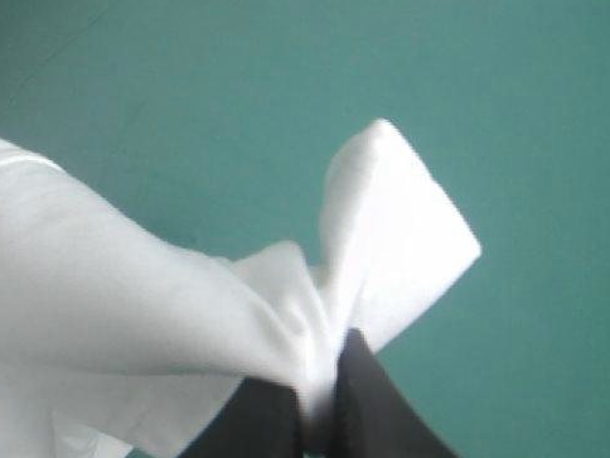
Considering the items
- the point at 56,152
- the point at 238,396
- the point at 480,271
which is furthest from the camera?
the point at 480,271

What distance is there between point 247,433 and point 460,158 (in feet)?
0.986

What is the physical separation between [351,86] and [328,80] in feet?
0.044

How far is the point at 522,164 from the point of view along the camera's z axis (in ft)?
1.225

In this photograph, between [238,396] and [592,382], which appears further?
[592,382]

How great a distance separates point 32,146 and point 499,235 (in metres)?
0.254

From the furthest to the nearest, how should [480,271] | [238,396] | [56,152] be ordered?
[480,271]
[56,152]
[238,396]

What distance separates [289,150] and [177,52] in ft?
0.242

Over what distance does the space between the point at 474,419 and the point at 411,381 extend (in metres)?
0.046

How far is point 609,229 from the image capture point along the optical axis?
393 mm

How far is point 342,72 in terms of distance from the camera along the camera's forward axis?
33.5cm

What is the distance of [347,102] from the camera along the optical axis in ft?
1.101

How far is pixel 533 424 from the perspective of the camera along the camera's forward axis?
1.201 ft

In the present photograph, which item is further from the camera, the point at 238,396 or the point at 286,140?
the point at 286,140

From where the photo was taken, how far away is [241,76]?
1.036 feet

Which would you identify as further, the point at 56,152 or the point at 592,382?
the point at 592,382

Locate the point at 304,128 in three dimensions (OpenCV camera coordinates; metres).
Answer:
(0.000, -0.053, 0.326)

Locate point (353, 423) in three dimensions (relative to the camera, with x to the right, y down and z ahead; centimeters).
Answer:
(0.7, 2.6, 8.6)

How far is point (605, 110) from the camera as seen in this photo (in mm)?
398

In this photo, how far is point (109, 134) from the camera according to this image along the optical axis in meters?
0.292

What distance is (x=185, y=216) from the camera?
301mm

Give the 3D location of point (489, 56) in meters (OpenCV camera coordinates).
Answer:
(0.110, -0.103, 0.370)

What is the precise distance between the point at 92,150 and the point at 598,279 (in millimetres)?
304
